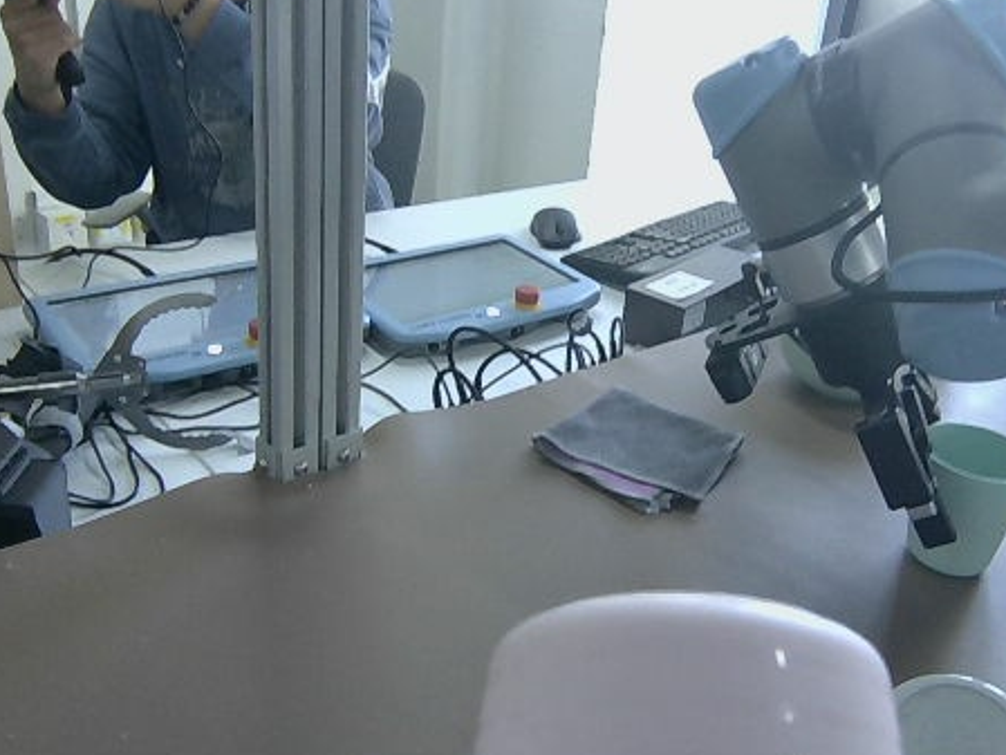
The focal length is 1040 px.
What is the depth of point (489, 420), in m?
0.821
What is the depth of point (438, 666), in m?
0.569
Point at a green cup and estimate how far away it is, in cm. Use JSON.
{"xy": [982, 469], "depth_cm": 72.4}
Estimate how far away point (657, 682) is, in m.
0.104
